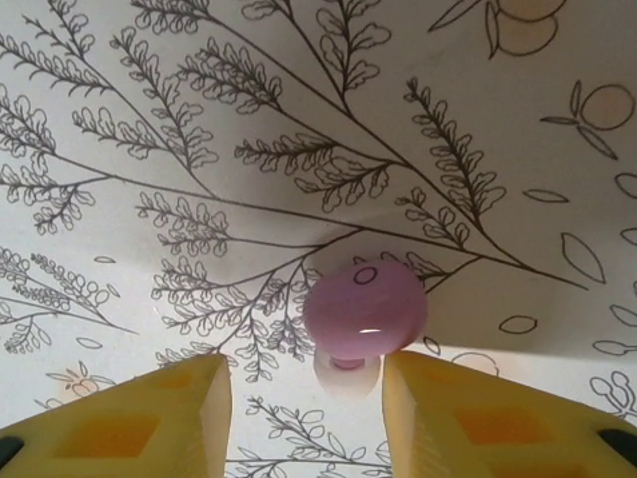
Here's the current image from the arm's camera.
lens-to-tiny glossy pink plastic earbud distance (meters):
0.088
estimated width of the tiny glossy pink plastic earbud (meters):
0.021
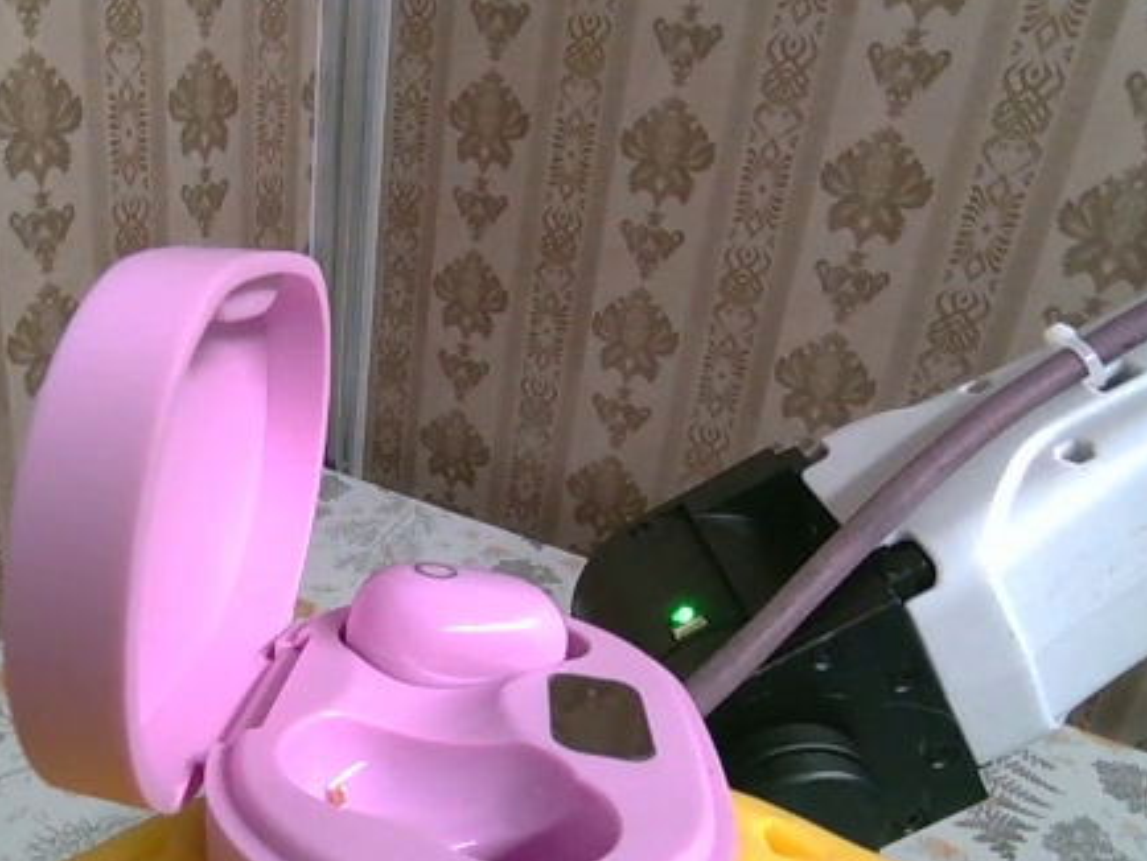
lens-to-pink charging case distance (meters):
0.080
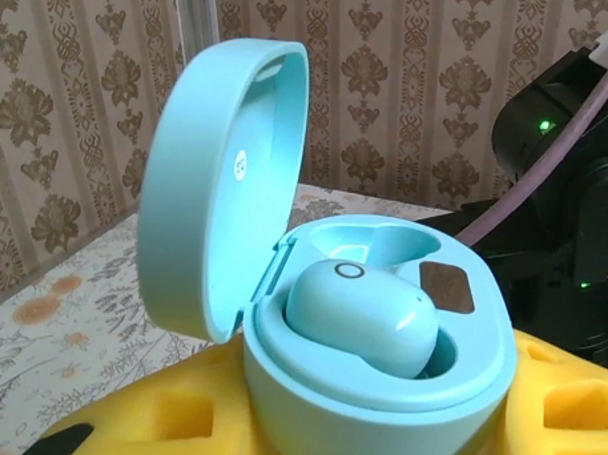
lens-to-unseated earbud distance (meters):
0.065
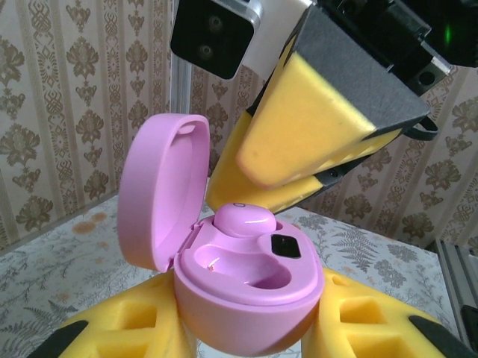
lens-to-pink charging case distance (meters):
0.079
